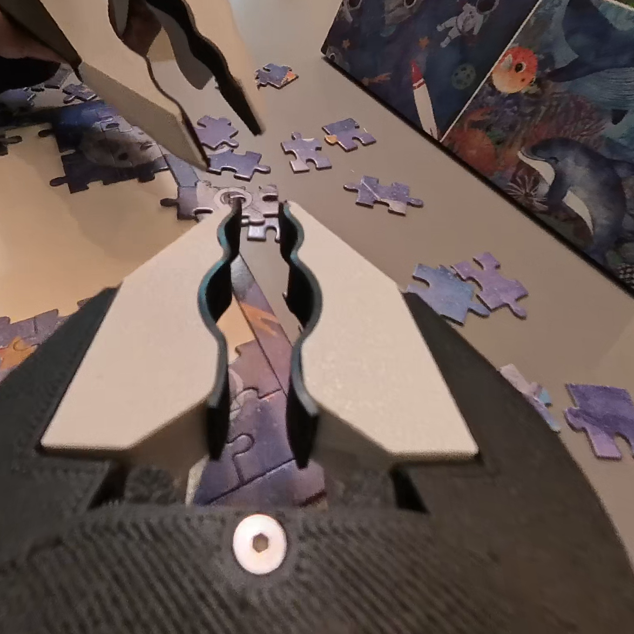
**Question:** Check whether the distance from the camera to point 443,263 is below 50 centimeters. True or false?
**Answer:** true

**Question:** Check whether the distance from the camera to point 4,82 is below 50 centimeters. True or false?
**Answer:** true

**Question:** Check whether the distance from the camera to point 81,348 is below 9.9 centimeters. True or false?
**Answer:** true

